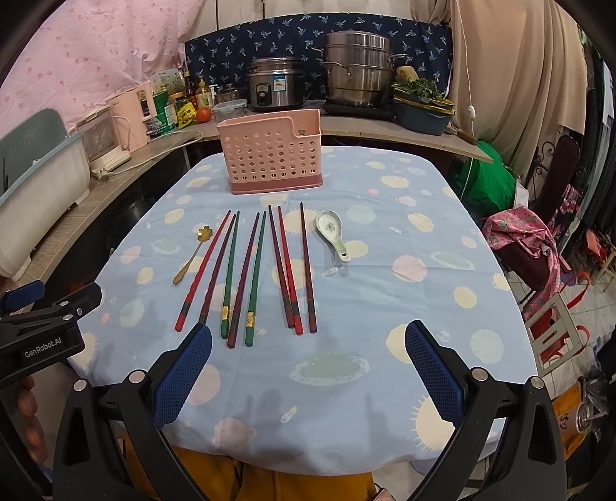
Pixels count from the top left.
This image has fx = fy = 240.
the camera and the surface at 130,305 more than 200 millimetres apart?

Yep

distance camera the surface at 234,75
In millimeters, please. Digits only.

996

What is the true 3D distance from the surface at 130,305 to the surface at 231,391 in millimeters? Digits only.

201

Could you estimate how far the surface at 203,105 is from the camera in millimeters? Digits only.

928

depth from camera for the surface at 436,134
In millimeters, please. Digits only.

698

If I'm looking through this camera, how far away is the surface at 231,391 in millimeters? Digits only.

195

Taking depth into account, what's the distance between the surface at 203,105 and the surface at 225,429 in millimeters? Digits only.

1278

